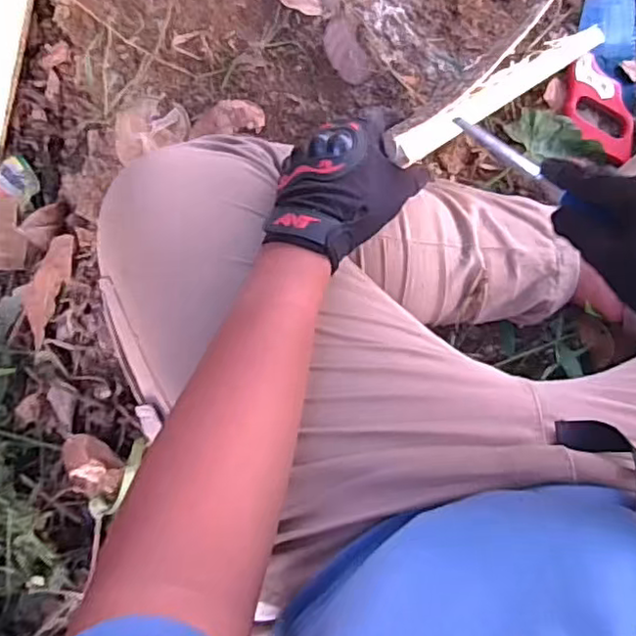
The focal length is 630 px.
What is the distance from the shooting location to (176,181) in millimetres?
521

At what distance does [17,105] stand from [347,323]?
1.949ft

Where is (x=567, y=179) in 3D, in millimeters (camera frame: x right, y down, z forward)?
(177, -97, 413)

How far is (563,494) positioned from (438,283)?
0.217 meters

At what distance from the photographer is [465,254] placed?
57.1cm

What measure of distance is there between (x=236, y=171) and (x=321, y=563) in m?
0.296

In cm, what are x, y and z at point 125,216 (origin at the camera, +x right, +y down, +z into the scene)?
(-14.6, -8.5, 52.2)

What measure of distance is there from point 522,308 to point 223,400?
32.8 cm

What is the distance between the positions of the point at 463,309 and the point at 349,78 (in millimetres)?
292

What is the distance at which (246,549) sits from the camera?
16.21 inches

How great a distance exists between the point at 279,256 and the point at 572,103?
0.440m

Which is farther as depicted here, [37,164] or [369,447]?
[37,164]

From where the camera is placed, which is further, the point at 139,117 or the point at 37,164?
the point at 37,164

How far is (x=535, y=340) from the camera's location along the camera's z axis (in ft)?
2.132

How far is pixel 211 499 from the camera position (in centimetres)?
40.6

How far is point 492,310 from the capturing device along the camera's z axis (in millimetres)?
612

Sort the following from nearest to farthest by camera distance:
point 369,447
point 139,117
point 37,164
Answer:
point 369,447 → point 139,117 → point 37,164

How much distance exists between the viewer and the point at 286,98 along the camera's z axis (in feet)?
2.265

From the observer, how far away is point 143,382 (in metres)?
0.529

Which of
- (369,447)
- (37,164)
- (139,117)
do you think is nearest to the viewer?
(369,447)

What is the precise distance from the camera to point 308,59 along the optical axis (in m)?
0.686

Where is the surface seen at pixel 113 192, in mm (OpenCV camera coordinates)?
(-159, -107, 531)
